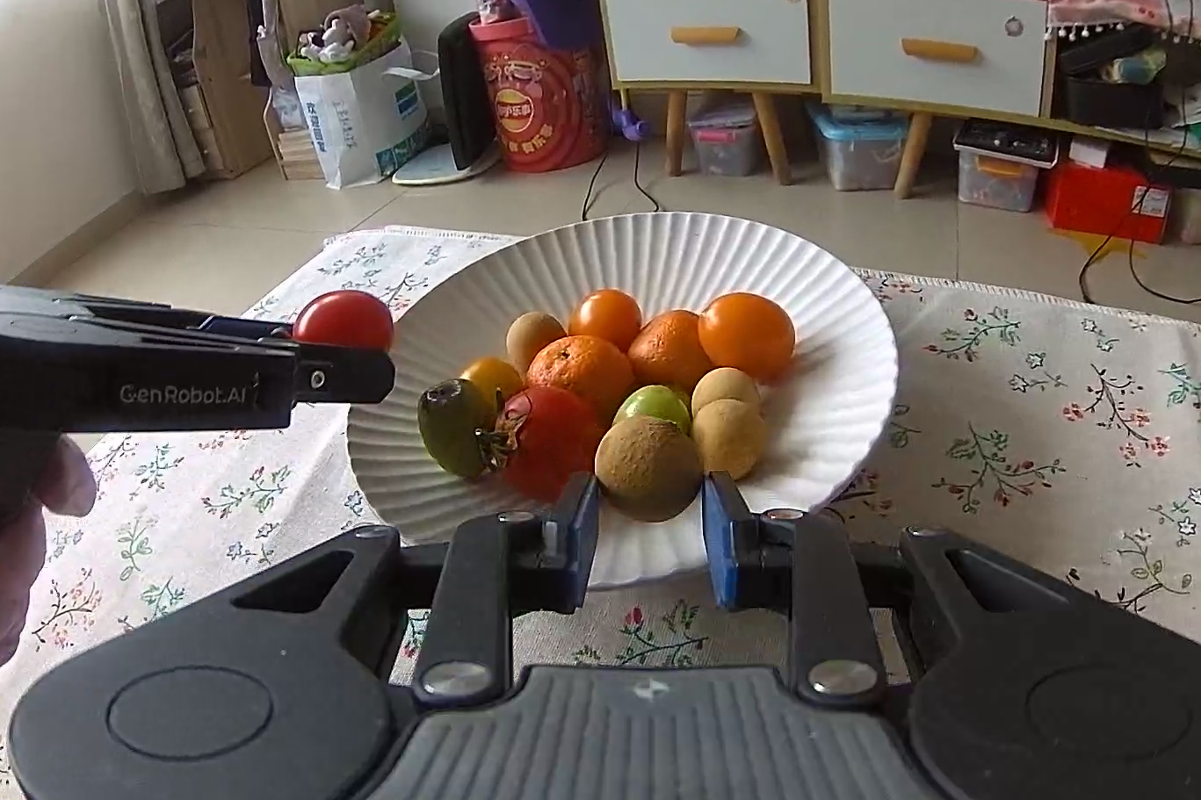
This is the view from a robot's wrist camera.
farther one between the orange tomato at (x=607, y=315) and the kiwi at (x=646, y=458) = The orange tomato
